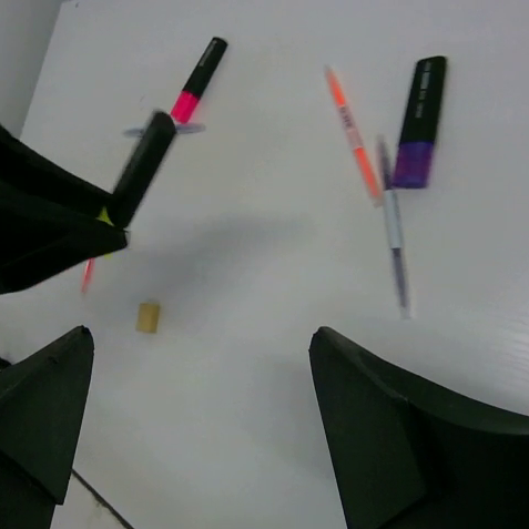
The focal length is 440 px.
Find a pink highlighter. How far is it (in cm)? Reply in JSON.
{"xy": [203, 72], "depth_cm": 50.7}
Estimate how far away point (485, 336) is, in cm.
28.8
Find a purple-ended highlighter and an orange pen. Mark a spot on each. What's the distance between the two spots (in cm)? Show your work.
Purple-ended highlighter: pixel (419, 130), depth ≈ 33.0 cm
Orange pen: pixel (353, 135), depth ≈ 37.7 cm
Gap across the image ≈ 3.7 cm
Depth gap = 37.7 - 33.0 = 4.7 cm
Total distance = √(gap across the image² + depth gap²) = √(3.7² + 4.7²) = 6.0 cm
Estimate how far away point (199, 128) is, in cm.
50.8
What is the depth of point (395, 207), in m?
0.342
